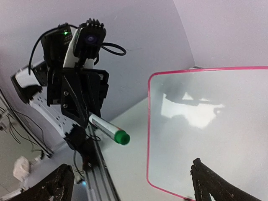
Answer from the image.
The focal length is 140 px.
For the TCP to aim directly at the marker @ (x=109, y=129), the required in-plane correction is 1.9cm to the left and 1.9cm up.
With the gripper as reference, the whiteboard @ (x=209, y=125) sits to the right.
Looking through the camera, the whiteboard @ (x=209, y=125) is about 24.3cm away.
